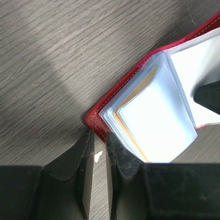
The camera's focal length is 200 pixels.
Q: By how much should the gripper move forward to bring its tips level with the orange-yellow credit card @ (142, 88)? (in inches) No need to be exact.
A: 1 in.
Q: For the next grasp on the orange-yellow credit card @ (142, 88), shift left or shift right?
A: Right.
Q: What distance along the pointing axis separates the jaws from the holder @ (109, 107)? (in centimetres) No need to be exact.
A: 1 cm.
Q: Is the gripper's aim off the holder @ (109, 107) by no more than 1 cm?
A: No.
